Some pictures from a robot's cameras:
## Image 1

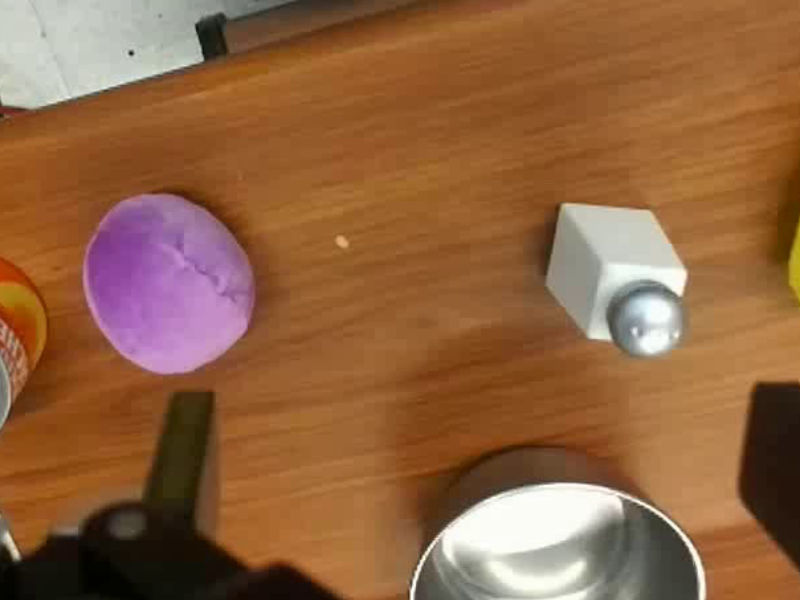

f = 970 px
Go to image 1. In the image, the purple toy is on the left.
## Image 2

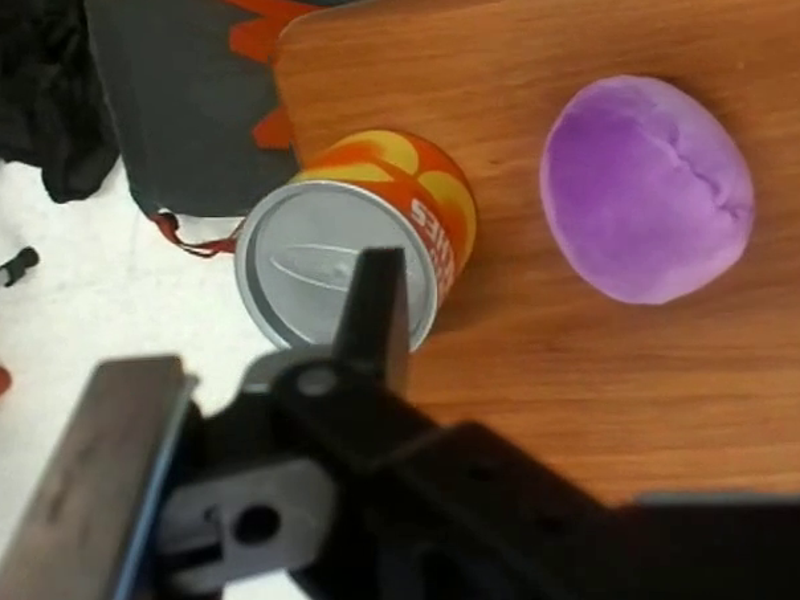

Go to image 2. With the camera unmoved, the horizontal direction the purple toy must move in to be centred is left.
